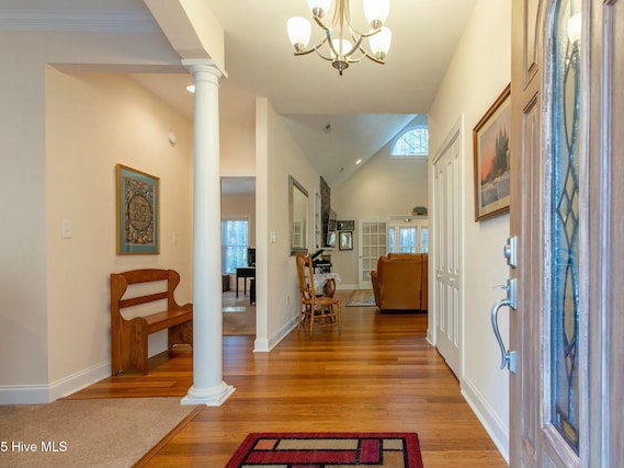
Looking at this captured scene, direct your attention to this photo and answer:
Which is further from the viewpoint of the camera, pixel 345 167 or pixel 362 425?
pixel 345 167

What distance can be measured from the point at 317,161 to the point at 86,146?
4036 mm

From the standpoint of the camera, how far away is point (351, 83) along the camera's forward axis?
3107 mm

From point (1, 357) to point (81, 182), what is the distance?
1.37m

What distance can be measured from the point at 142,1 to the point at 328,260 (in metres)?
6.52

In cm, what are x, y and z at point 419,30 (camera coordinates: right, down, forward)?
(78, -148, 238)

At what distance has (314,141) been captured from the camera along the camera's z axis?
5.33 meters

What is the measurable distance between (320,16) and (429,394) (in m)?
2.54

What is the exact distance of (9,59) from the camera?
2408 millimetres

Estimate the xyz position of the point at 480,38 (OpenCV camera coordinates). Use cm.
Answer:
(105, -122, 204)

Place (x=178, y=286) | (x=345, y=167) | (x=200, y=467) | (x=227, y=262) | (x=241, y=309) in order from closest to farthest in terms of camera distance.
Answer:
(x=200, y=467) < (x=178, y=286) < (x=241, y=309) < (x=345, y=167) < (x=227, y=262)

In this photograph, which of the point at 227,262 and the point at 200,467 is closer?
the point at 200,467

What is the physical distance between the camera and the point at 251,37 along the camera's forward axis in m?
2.49

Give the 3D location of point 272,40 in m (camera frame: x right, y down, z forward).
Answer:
(-0.30, -1.46, 2.49)

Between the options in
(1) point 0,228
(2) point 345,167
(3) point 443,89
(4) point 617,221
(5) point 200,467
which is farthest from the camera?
(2) point 345,167

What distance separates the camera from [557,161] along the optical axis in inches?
28.9

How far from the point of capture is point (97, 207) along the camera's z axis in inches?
112

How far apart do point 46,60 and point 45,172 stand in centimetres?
82

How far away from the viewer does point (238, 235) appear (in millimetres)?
9541

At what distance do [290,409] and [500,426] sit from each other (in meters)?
1.26

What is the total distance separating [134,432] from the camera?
1960 millimetres

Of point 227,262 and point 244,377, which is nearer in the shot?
point 244,377

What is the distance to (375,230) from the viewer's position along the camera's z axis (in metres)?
9.44
